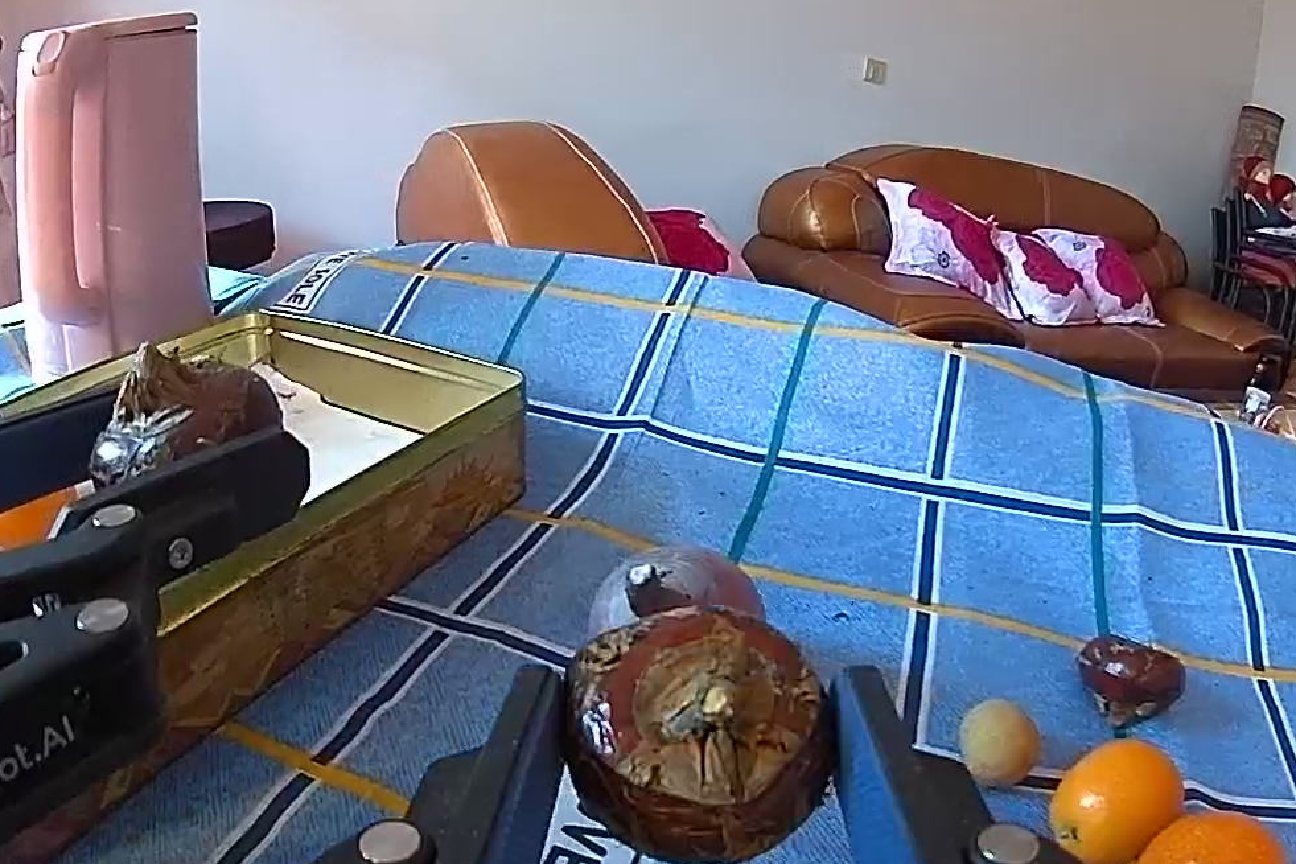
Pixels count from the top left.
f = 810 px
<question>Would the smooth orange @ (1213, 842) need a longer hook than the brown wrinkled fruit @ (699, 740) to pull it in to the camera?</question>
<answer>yes</answer>
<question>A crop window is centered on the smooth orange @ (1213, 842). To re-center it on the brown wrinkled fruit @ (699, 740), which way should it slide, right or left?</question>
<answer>left</answer>
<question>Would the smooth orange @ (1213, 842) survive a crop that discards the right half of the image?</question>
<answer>no</answer>
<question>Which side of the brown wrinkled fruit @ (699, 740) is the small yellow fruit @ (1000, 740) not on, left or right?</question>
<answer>left</answer>
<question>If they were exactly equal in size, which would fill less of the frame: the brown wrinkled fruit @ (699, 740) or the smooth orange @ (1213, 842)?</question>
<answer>the smooth orange</answer>
